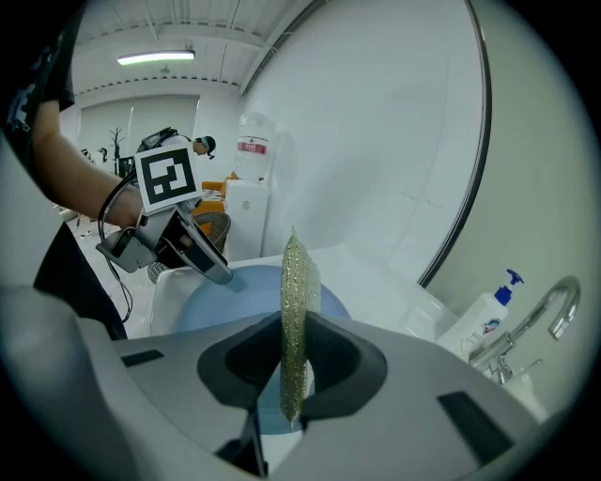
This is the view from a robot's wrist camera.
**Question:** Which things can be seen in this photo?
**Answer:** There is a gripper holding a sparkly scrubbing pad, a blue basin, a pump bottle, a metal tap, a person's arm, a device with a black-and-white marker, and a large water bottle in the background.

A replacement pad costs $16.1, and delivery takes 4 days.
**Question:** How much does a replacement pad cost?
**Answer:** $16.1

**Question:** What is the depth value of the scrubber seen at (296, 283)? Round it.
**Answer:** 10 centimeters

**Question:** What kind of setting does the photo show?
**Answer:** It shows a white-walled indoor room with a washing area that has a sink and a tap.

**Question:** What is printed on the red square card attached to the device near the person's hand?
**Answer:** The card is white, with a black marker pattern.

**Question:** Please give distance of the scrubber seen at (296, 283) from the spot at pixel (282, 180). Round it.
**Answer:** 90 centimeters

